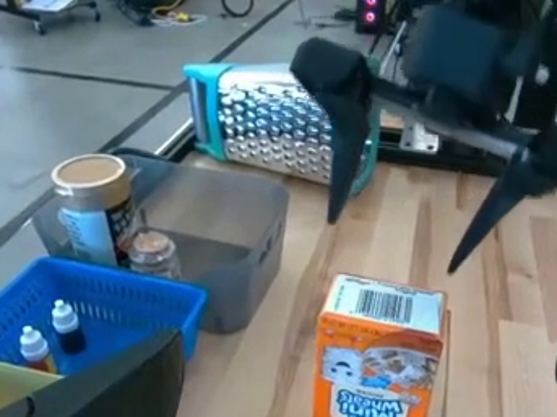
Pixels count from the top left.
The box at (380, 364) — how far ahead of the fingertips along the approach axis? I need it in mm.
177 mm
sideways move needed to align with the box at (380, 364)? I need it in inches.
0.8 in to the right
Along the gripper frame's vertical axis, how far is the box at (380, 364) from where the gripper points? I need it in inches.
4.3 in down
